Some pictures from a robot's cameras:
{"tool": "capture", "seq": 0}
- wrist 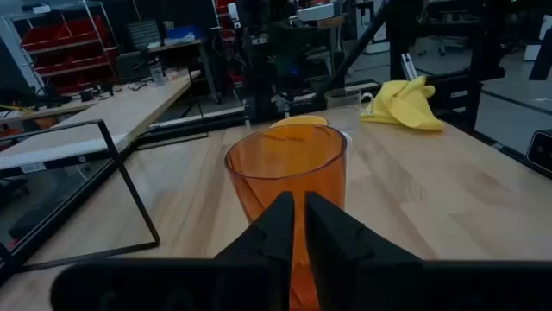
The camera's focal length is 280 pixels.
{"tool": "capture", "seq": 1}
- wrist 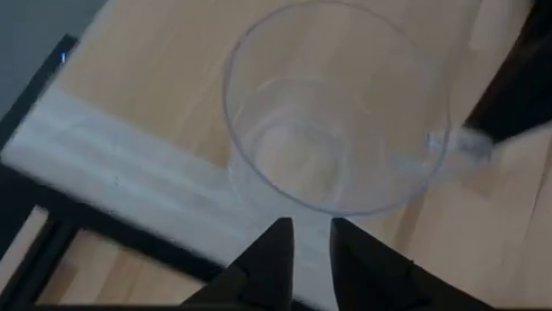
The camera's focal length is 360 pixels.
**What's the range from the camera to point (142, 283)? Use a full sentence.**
From where the picture was taken, point (142, 283) is about 30.0 cm away.

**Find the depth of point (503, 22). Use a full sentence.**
The camera sees point (503, 22) at a depth of 41.6 cm.

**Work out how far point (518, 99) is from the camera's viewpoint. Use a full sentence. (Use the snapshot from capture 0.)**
Point (518, 99) lies at roughly 258.9 cm from the camera.

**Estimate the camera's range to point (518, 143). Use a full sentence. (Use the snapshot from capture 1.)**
From the lens, point (518, 143) is about 37.8 cm away.

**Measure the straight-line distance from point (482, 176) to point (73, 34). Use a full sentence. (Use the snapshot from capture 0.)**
The vector from point (482, 176) to point (73, 34) has a length of 461.5 cm.

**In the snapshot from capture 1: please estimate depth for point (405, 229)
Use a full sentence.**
The distance between the lens and point (405, 229) is 34.0 cm.

